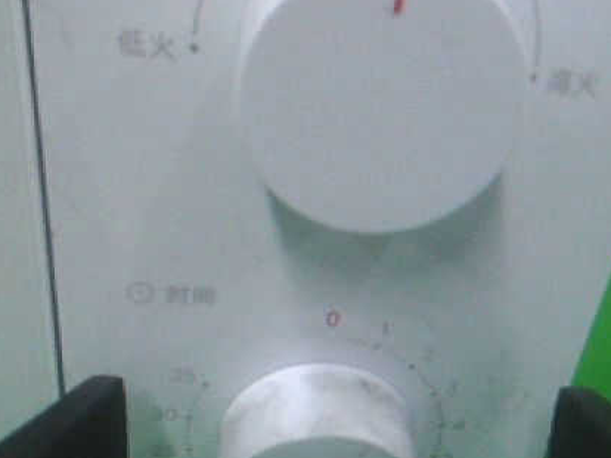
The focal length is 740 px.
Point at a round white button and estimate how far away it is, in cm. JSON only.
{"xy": [381, 76], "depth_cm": 9.0}
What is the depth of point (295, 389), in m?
0.126
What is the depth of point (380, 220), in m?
0.100
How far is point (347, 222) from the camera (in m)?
0.100
